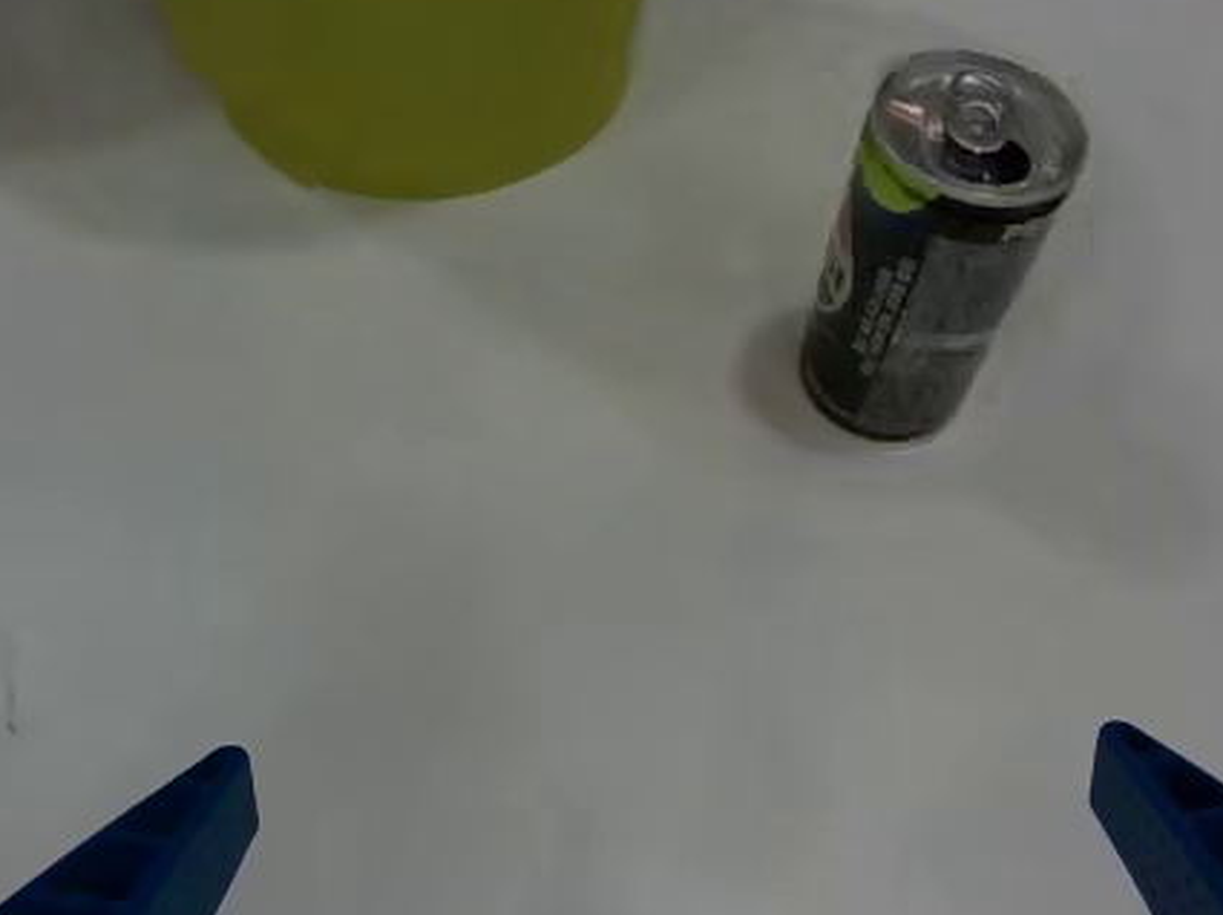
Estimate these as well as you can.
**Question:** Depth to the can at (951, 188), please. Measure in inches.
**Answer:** 10.1 inches

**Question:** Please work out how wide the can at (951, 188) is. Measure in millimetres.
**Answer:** 49 millimetres

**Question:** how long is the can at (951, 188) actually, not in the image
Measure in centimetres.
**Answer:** 10.9 centimetres

